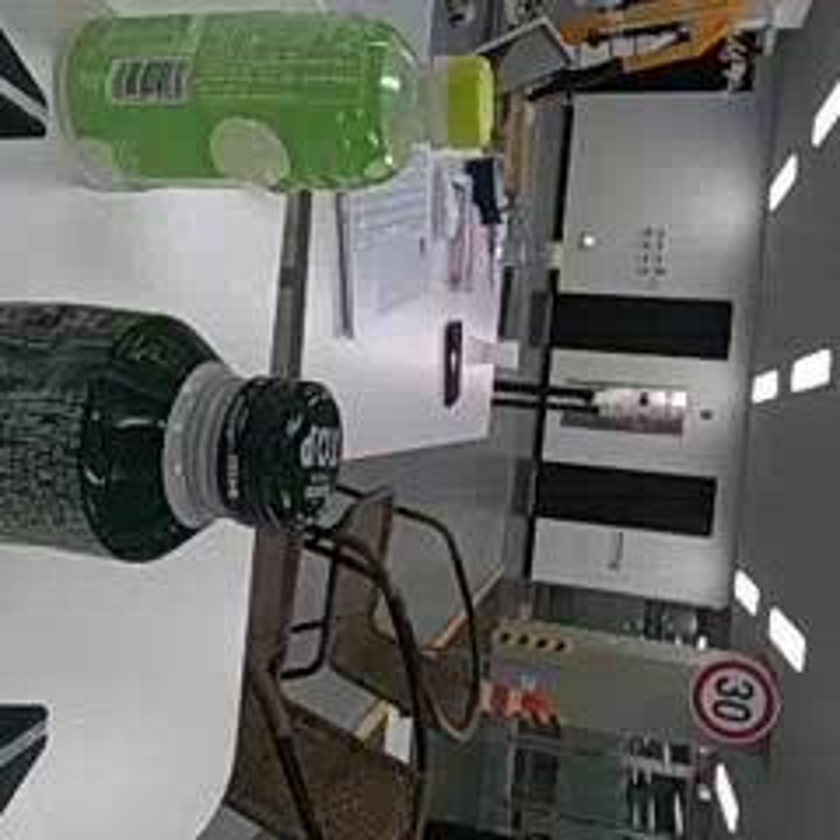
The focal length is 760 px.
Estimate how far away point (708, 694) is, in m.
4.004
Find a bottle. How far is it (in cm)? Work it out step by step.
Position in the image: (26, 425)
Endpoints: (56, 547), (88, 308)
Size in the image = √((88 − 56)² + (547 − 308)²) = 241 px
True size ≈ 5.9 cm
Depth = focal length × true size / size in the image = 760 × 5.9 / 241 = 18.6 cm
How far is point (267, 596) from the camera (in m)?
1.447
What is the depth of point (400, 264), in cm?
104.9
